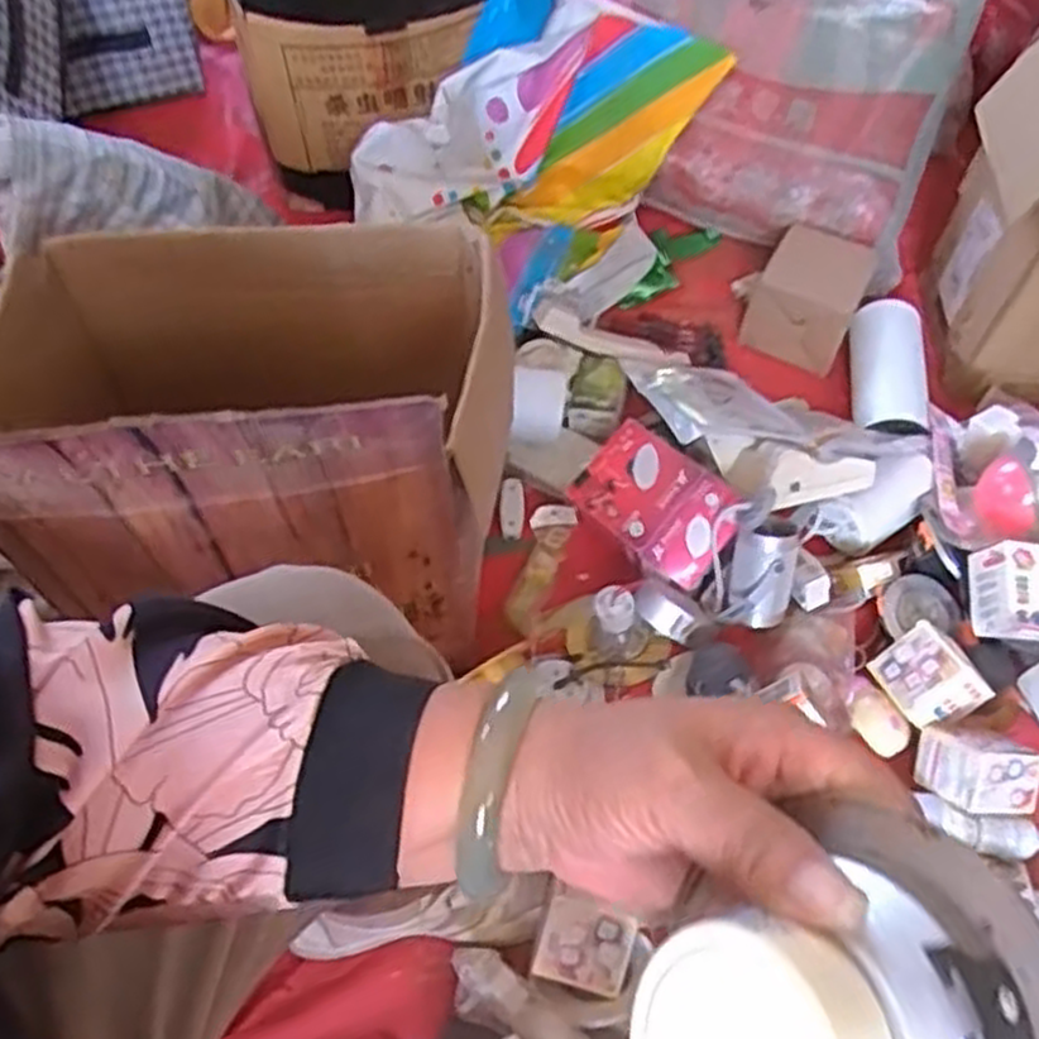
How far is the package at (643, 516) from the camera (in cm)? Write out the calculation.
Edge pixels: (594, 455), (725, 549)
Physical span ≈ 15.5 cm
Span in pixels = √((725 − 594)² + (549 − 455)²) = 161 px
Focal length ≈ 960 px
Depth = focal length × physical span / span in pixels = 960 × 15.5 / 161 = 92.4 cm
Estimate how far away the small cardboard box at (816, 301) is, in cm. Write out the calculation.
Edge pixels: (833, 235), (777, 359)
Physical span ≈ 15.7 cm
Span in pixels = √((833 − 777)² + (359 − 235)²) = 136 px
Depth = focal length × physical span / span in pixels = 960 × 15.7 / 136 = 110.8 cm
